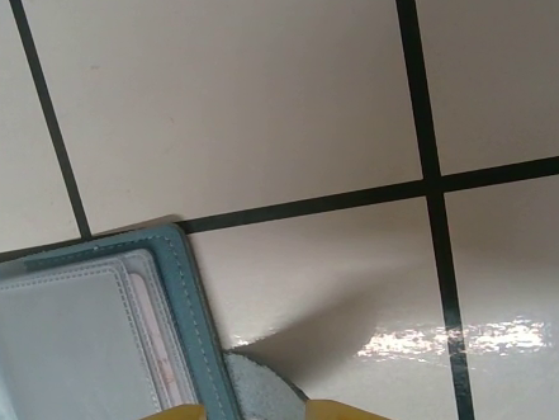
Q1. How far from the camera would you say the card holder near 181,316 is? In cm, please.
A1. 14.3 centimetres

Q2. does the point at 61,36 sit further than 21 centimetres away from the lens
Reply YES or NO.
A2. NO

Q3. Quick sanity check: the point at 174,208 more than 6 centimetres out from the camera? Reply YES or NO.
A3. YES

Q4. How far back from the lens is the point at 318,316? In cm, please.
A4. 13.5 centimetres

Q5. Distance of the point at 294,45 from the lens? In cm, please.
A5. 12.1 centimetres

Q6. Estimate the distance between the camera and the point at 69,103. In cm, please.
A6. 14.0 centimetres

